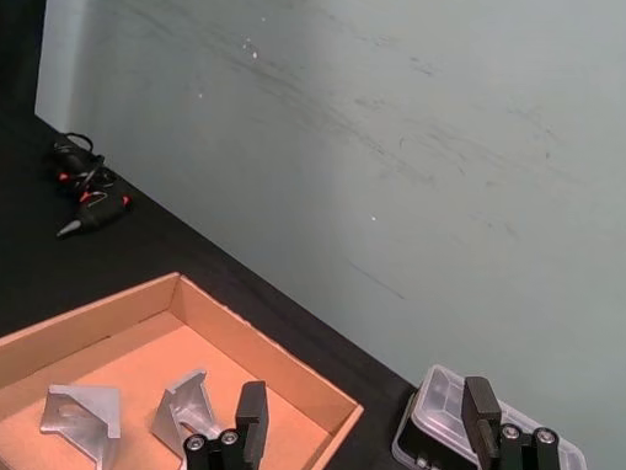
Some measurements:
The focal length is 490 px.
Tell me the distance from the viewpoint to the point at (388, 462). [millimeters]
Estimated at 395 mm.

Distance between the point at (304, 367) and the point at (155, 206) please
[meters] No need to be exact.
Estimated: 0.31 m.

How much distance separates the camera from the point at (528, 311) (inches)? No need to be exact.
Depth: 27 in.

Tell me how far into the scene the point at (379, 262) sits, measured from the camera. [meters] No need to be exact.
About 0.78 m.

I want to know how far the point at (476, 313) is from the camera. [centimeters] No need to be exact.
72 cm.

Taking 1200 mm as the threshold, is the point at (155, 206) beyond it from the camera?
No.

